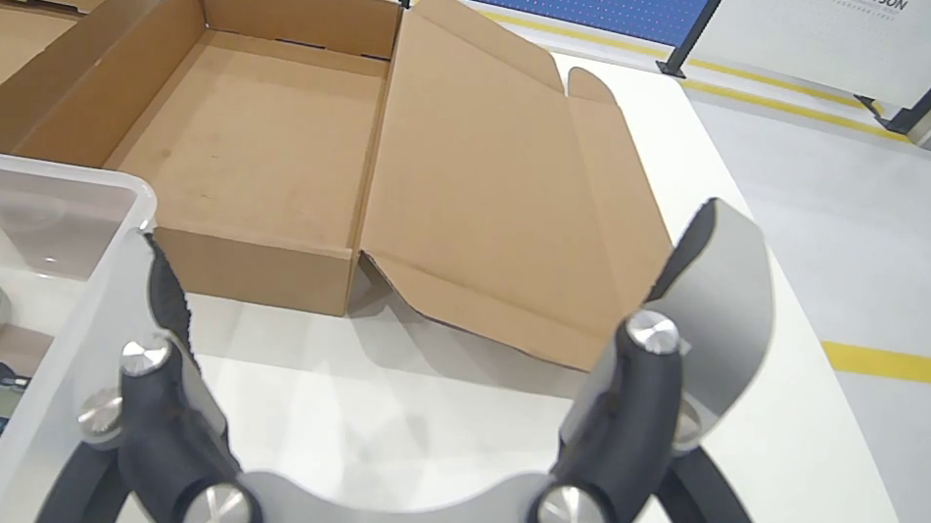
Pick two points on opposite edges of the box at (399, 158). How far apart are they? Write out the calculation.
Actual size ~ 48.7 cm
Edges: (64, 92), (658, 209)
Size in the image = sqrt((658 - 64)**2 + (209 - 92)**2) = 605 px
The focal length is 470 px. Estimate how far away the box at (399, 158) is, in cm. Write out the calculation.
Distance from the camera = focal length * actual size / size in the image = 470 * 48.7 / 605 = 37.8 cm
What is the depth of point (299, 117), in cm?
42.9
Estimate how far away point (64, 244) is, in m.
0.268
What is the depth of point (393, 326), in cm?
30.9
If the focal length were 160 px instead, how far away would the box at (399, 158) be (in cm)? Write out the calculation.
Distance from the camera = focal length * actual size / size in the image = 160 * 48.7 / 605 = 12.9 cm
